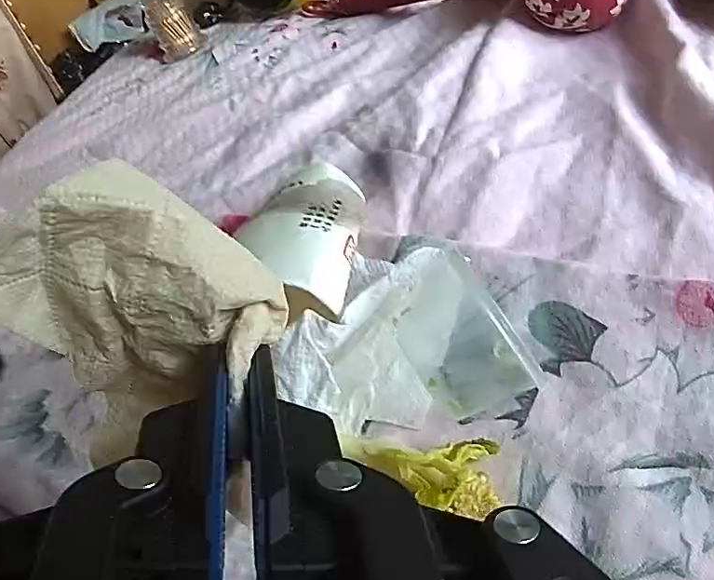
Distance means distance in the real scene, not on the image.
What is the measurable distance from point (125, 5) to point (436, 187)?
1917 mm

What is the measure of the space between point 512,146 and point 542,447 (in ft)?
0.502

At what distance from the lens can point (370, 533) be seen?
0.071 meters

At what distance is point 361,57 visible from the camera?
0.388 meters

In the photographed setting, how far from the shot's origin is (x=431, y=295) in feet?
0.675

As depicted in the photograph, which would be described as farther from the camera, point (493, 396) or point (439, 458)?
point (493, 396)

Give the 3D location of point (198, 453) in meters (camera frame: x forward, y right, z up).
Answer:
(0.086, -0.024, -0.027)

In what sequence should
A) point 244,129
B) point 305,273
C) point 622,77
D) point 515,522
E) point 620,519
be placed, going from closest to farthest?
point 515,522 → point 620,519 → point 305,273 → point 622,77 → point 244,129

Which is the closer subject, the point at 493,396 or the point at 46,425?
the point at 493,396

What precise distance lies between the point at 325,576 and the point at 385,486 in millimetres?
17

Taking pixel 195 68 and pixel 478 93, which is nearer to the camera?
pixel 478 93

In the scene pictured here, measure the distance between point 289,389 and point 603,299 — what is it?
0.118m

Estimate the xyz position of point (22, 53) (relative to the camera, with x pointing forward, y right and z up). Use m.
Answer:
(1.628, -1.150, 0.821)

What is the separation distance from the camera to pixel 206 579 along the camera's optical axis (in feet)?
0.225

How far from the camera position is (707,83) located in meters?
0.237

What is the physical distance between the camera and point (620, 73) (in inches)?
11.25

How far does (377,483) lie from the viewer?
82 millimetres

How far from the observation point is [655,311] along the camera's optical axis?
189 mm

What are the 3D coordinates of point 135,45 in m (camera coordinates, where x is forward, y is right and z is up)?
(0.625, -0.269, 0.304)

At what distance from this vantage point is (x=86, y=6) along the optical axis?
1.869 meters

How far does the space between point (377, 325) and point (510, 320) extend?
52 millimetres

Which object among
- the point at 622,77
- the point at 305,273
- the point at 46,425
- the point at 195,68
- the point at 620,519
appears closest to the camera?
the point at 620,519

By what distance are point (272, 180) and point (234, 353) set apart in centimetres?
21.4
